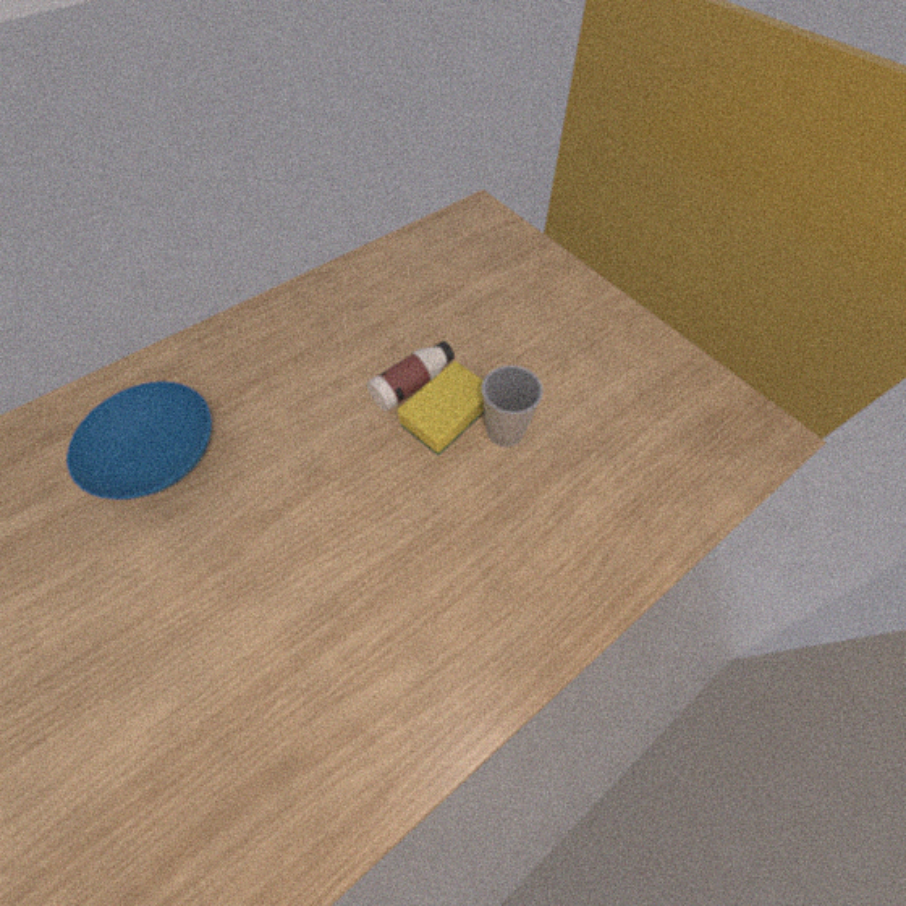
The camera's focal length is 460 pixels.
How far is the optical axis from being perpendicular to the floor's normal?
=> 61°
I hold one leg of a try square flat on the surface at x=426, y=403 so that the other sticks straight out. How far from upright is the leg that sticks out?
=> 0°
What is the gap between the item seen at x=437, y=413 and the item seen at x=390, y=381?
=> 0.8 centimeters
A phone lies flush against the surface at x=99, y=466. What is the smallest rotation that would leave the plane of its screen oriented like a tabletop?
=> 42°
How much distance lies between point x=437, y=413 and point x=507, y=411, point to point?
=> 10.1 centimeters
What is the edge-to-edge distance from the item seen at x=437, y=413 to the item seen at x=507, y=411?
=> 1.1 centimeters
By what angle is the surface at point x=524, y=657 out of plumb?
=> 90°
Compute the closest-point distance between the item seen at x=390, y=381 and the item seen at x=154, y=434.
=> 19.0 centimeters
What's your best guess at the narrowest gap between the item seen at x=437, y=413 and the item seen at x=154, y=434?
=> 22.1 centimeters
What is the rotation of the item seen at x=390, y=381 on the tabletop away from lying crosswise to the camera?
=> 41°
